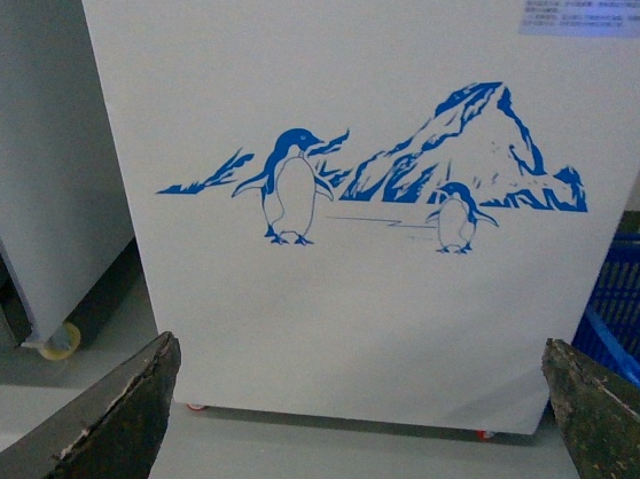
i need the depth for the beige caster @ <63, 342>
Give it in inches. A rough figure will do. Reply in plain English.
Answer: Looks like 29 inches.
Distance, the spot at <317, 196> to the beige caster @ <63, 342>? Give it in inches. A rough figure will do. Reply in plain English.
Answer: approx 22 inches
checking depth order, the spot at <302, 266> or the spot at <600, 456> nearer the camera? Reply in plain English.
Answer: It's the spot at <600, 456>.
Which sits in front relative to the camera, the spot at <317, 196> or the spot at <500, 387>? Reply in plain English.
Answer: The spot at <317, 196> sits closer.
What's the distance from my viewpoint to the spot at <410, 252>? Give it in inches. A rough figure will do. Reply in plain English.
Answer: Roughly 19 inches from the viewpoint.
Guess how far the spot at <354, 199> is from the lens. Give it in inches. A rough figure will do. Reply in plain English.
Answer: 18 inches from the camera.
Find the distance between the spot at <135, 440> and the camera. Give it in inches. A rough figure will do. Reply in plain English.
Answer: About 3 inches.
